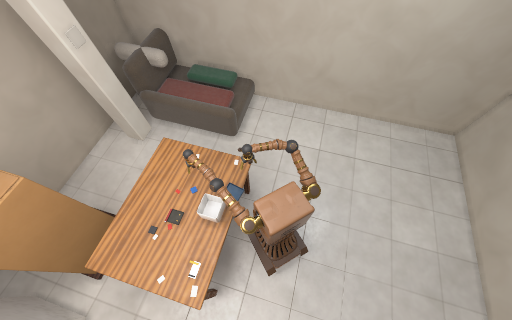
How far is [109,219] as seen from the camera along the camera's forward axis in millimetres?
2101

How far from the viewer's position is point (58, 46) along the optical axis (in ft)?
5.825

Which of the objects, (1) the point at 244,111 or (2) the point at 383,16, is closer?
(2) the point at 383,16

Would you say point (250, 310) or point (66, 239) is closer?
point (66, 239)

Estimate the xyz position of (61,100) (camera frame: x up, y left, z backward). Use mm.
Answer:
(652, 2132, -2375)

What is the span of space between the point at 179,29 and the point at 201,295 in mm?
2943

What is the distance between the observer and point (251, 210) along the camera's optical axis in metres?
2.463

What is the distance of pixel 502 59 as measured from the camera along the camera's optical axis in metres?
2.041

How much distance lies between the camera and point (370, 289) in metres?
2.078

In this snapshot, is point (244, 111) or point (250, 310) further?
point (244, 111)

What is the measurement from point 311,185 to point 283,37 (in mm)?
1875

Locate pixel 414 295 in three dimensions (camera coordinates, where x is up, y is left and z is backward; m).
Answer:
(-1.282, -1.500, -2.050)

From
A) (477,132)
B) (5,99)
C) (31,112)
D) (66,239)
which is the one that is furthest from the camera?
(477,132)

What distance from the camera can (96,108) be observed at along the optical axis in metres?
2.803

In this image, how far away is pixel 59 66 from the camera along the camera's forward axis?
2.276 metres

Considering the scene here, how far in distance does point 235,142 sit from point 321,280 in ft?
6.118

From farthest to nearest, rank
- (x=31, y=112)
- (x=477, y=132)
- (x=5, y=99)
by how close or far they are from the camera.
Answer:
1. (x=477, y=132)
2. (x=31, y=112)
3. (x=5, y=99)

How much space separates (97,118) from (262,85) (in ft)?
7.431

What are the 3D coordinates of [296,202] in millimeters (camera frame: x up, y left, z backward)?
(-263, -251, -1343)

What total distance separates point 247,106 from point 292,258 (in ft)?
6.682

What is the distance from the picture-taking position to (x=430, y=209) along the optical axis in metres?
2.448

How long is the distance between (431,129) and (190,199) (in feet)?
10.640

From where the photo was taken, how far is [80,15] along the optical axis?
2.352 metres
